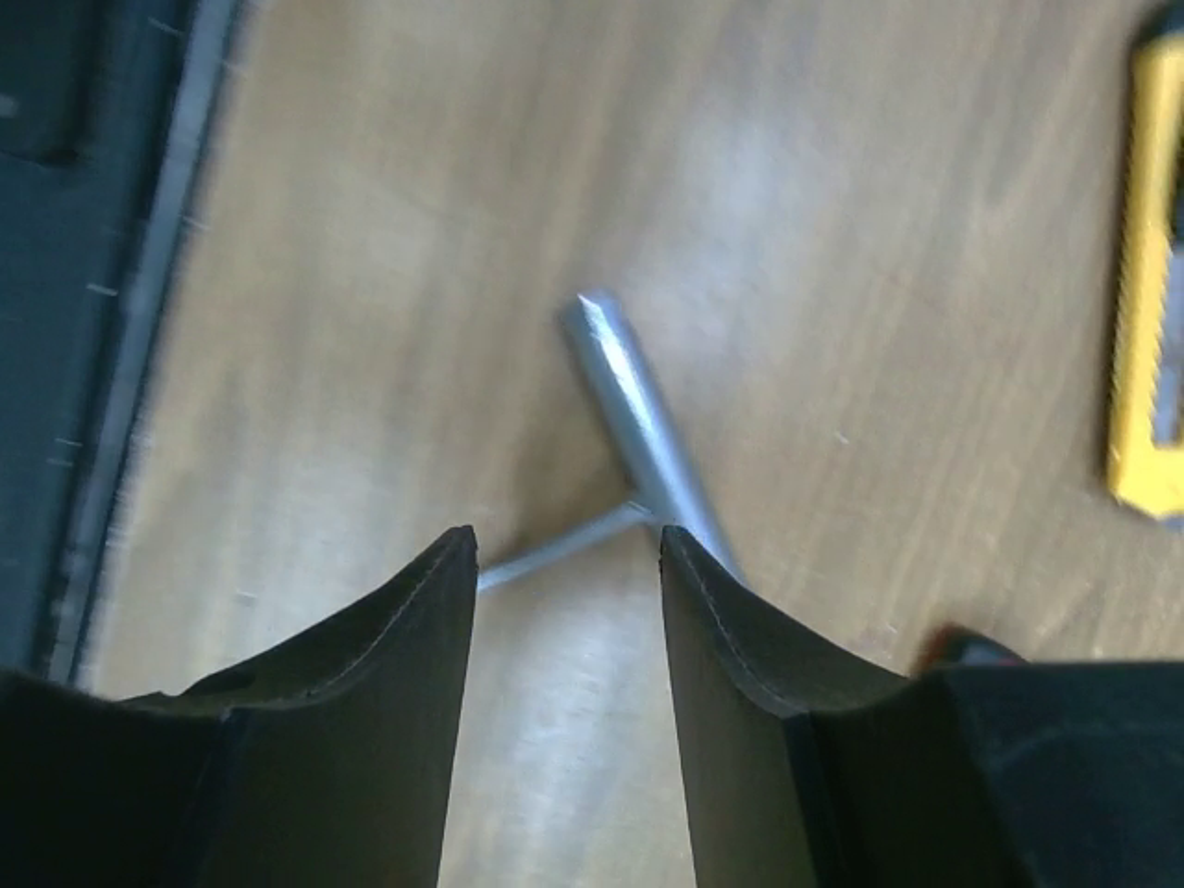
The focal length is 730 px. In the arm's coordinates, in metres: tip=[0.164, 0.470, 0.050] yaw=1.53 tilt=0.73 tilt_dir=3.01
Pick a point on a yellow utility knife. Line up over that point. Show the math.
Yellow utility knife: at (1144, 472)
Spot straight below the gripper: (562, 507)
Offset right in the picture: about 0.146 m
Offset up in the picture: about 0.006 m
Picture right, in the arm's axes = (cos(yaw), sin(yaw)) = (cos(1.53), sin(1.53)) = (0.041, 0.999)
Picture up, in the arm's axes = (-sin(yaw), cos(yaw)) = (-0.999, 0.041)
Move = offset right * picture right + offset up * picture up = 0.146 * (0.041, 0.999) + 0.006 * (-0.999, 0.041) = (0.000, 0.146) m
Target = tip + move = (0.164, 0.470) + (0.000, 0.146) = (0.164, 0.616) m
Distance to move = sqrt(0.000^2 + 0.146^2) = 0.146 m
Lined up to begin with (within 0.02 m)? 0.146 >= 0.02, so no
